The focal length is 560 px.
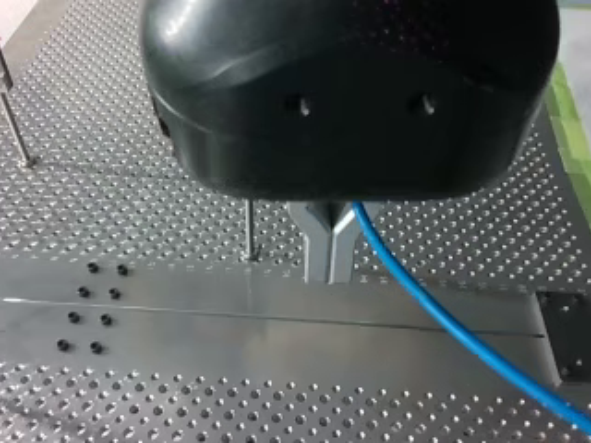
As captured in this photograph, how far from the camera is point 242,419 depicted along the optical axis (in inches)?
18.39

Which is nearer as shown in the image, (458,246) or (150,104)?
(458,246)

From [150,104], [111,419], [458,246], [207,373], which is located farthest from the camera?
[150,104]

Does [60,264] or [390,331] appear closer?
[390,331]

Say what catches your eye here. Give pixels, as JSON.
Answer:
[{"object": "blue cable", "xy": [442, 322]}]

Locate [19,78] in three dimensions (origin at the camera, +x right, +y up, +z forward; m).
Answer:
(-0.392, 0.203, 0.797)

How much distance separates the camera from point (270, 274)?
57.6 centimetres

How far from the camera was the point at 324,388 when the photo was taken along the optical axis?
1.609ft

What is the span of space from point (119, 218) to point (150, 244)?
0.056 meters

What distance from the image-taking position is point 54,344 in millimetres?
508

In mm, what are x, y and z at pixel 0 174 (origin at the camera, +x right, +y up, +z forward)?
(-348, 56, 660)

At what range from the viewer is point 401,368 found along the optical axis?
508 millimetres

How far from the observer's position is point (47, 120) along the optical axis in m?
0.734

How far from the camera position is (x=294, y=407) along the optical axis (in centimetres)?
47.7

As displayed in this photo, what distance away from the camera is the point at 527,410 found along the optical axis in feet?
1.593

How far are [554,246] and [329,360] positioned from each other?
0.956ft

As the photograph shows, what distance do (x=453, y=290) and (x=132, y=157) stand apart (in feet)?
1.341

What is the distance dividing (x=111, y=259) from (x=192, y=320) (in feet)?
0.388
